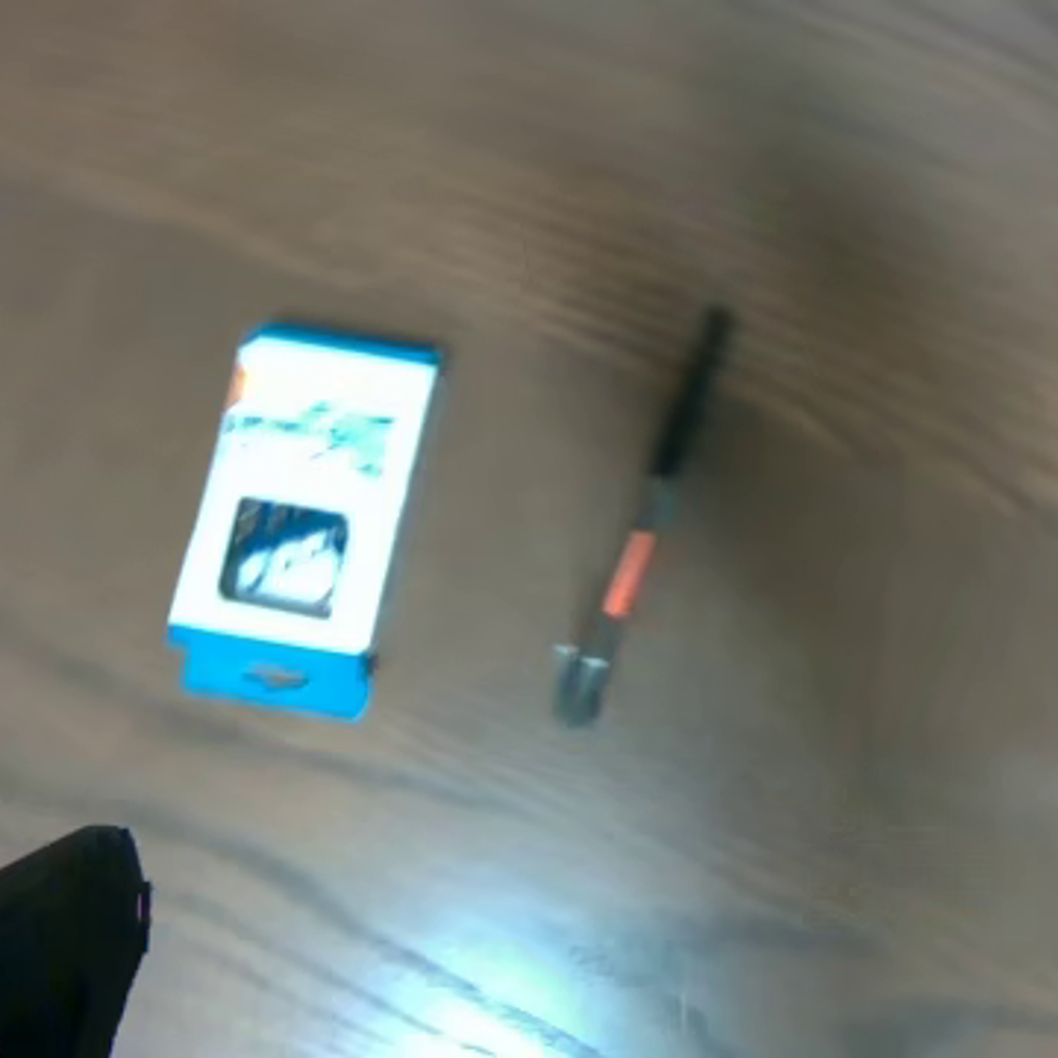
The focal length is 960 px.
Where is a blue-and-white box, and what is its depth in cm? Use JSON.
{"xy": [330, 392], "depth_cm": 38.6}
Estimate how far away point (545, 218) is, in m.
0.427
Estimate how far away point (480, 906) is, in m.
0.368
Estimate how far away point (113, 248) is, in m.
0.424
